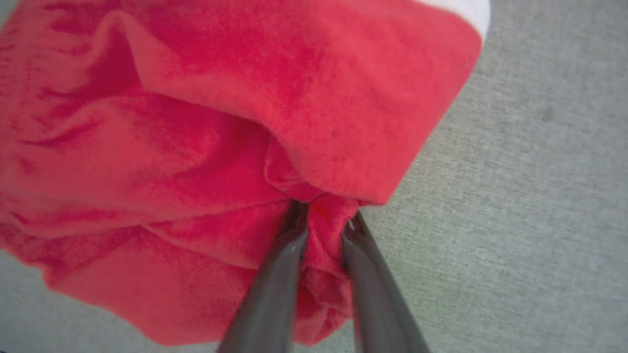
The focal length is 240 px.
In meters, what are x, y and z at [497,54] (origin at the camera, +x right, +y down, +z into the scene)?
(0.073, -0.048, 0.095)

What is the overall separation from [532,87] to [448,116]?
0.036 meters

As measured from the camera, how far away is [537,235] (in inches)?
3.80

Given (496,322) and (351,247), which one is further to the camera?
(496,322)

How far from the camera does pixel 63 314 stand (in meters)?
0.116

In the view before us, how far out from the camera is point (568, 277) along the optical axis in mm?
97

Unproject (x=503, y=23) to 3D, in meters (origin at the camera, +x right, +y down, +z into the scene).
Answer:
(0.076, -0.061, 0.095)

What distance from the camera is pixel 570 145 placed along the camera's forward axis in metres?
0.094

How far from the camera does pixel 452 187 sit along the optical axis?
0.319 ft

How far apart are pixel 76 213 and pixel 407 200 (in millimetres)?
134

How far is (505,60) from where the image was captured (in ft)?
0.311

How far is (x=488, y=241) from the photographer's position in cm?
9.8

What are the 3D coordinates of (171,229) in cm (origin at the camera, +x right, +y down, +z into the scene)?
(-5.6, 2.1, 9.5)

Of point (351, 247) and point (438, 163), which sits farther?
point (438, 163)

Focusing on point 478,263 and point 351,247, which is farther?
point 478,263

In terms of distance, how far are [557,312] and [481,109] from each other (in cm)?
9.3

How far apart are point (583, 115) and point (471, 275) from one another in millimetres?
80

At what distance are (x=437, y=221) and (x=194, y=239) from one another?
0.097 meters

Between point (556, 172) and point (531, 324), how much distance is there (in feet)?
0.216

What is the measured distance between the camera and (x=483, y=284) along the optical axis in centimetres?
10.0

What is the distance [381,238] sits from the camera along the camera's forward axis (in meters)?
0.101
